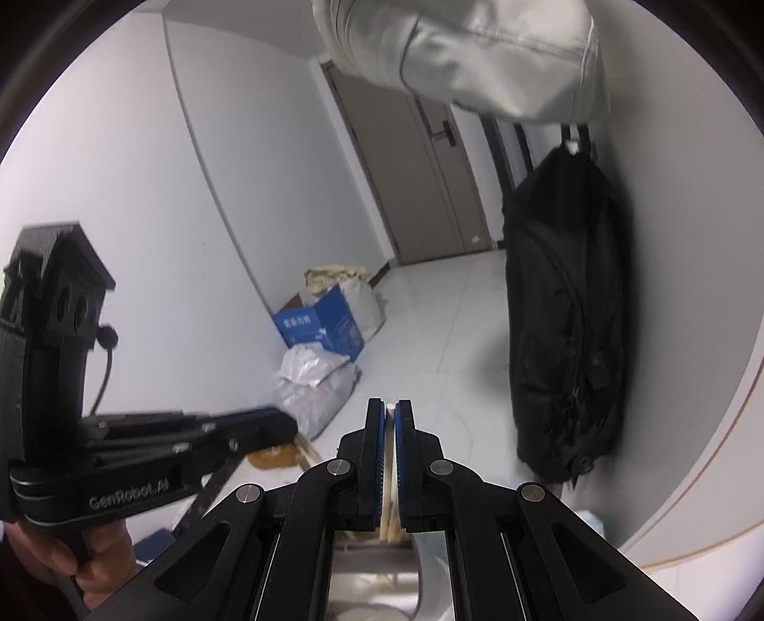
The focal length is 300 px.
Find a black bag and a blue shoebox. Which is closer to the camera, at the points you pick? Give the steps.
Black bag: at (563, 231), depth: about 22.0 cm
Blue shoebox: at (327, 322), depth: about 132.4 cm
Comparison: 22.0 < 132.4
Closer to the camera: black bag
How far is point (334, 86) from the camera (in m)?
1.779
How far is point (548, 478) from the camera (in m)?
0.345
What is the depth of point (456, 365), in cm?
119.4
